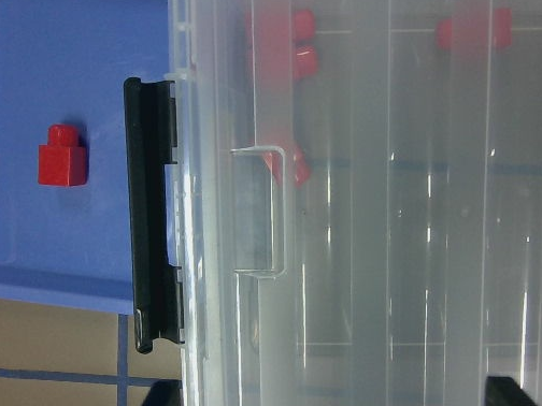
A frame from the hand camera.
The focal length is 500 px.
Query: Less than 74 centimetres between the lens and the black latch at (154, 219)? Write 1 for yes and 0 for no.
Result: 1
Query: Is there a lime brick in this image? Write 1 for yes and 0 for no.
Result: 0
